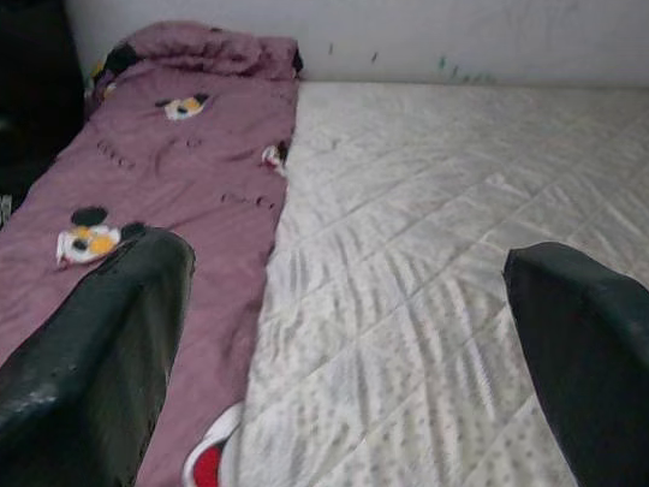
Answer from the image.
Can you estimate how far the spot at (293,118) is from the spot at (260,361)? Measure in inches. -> 26.2 inches
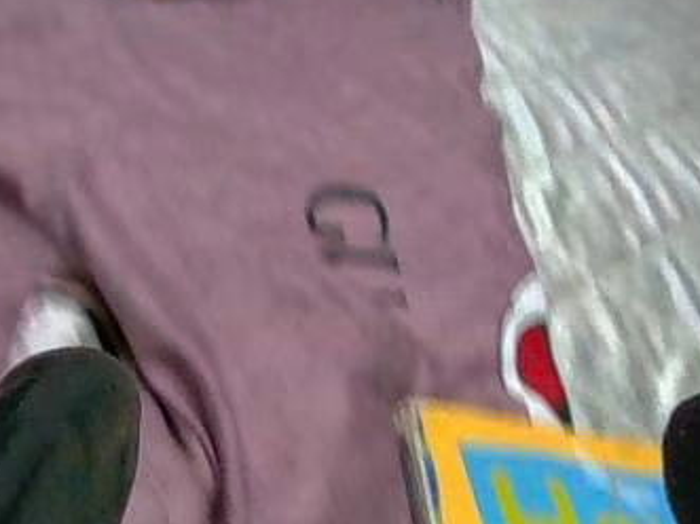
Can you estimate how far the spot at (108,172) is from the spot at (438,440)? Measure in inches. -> 6.1 inches
